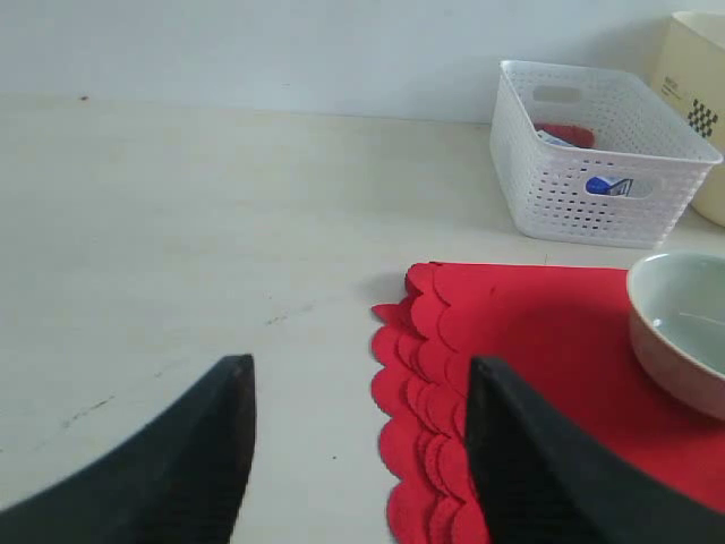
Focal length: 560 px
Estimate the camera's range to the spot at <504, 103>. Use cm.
55.3cm.
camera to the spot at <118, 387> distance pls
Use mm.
325mm.
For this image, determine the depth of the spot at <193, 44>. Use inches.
24.2in.
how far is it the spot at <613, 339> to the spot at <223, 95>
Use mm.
488mm.
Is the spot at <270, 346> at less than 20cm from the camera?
No.
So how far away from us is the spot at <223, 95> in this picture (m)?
0.650m.
